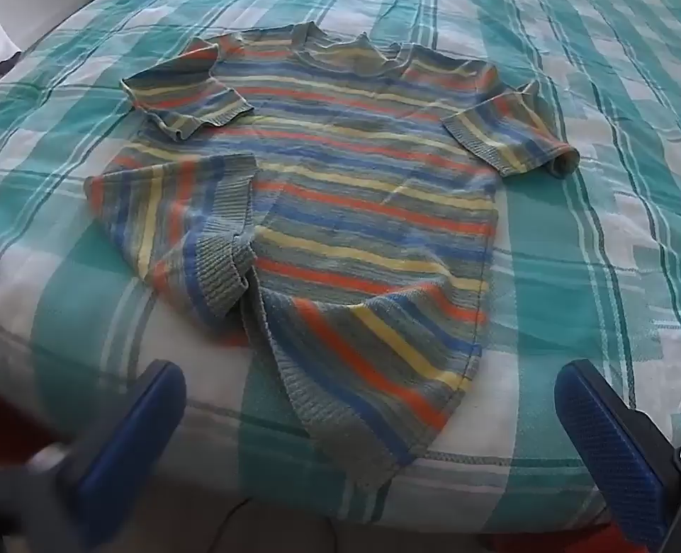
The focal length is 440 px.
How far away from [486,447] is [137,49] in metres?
0.64

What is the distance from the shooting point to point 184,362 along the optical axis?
0.844 ft

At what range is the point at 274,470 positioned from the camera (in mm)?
257

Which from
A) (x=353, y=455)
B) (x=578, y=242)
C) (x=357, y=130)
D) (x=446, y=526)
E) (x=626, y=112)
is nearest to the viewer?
(x=353, y=455)

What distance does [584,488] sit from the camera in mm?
240

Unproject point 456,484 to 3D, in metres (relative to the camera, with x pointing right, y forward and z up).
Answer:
(0.070, 0.246, -0.133)

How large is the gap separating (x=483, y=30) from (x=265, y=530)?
0.88 metres

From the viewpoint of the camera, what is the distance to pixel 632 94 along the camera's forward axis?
54.1 cm

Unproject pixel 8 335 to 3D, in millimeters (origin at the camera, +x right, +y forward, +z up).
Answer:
(-259, 267, -53)

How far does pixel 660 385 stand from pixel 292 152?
37.1 cm

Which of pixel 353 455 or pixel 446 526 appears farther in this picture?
pixel 446 526

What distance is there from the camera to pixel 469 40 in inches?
22.13

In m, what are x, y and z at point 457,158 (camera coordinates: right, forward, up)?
(0.111, 0.396, 0.112)

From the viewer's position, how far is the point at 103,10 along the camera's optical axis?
2.033ft

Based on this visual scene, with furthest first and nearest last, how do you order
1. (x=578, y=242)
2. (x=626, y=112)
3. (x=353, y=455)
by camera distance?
(x=626, y=112), (x=578, y=242), (x=353, y=455)

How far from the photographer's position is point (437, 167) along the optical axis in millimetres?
385

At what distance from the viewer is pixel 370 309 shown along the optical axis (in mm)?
260

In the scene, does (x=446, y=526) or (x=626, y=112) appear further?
(x=626, y=112)

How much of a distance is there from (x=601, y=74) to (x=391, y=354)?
627 mm

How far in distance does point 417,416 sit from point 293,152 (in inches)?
10.08

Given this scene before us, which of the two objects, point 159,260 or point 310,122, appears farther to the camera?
point 310,122

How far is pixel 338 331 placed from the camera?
0.26 meters

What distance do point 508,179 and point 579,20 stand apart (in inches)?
25.60
